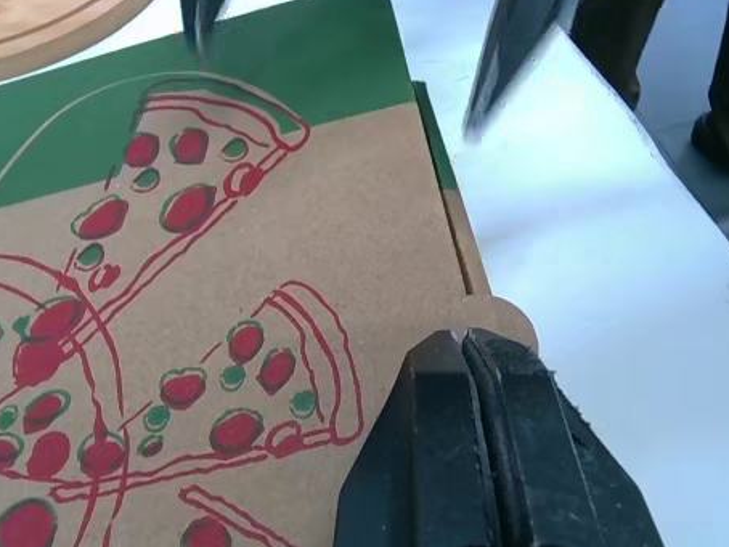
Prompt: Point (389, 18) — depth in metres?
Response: Approx. 0.155 m

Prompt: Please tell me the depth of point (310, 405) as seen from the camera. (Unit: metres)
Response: Approx. 0.104 m

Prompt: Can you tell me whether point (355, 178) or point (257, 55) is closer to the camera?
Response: Point (355, 178)

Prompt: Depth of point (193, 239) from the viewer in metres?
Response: Approx. 0.131 m

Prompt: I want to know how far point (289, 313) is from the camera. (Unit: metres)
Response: Approx. 0.115 m

